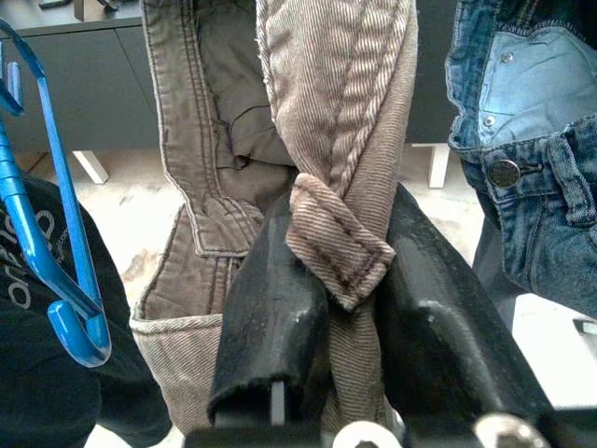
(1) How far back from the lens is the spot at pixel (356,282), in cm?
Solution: Its depth is about 6.0 cm.
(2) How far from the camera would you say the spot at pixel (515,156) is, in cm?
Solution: The camera is 24.7 cm from the spot at pixel (515,156).
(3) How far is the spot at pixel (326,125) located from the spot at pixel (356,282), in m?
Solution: The distance is about 0.030 m.
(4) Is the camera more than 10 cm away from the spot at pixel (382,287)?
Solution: no
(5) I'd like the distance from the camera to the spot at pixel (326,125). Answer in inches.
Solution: About 2.8 in from the camera.
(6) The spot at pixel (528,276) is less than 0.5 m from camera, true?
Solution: yes
